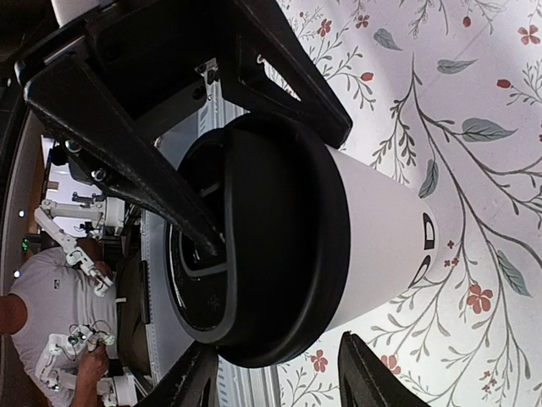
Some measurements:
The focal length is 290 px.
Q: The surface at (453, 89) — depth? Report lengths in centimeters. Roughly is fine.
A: 14 centimeters.
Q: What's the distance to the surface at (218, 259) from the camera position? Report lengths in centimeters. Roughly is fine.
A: 9 centimeters.
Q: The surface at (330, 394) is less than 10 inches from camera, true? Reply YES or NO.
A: YES
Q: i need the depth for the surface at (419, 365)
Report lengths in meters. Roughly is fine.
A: 0.14 meters from the camera.
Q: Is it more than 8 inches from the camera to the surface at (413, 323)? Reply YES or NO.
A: NO
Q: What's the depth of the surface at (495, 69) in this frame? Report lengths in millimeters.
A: 115 millimeters or so.
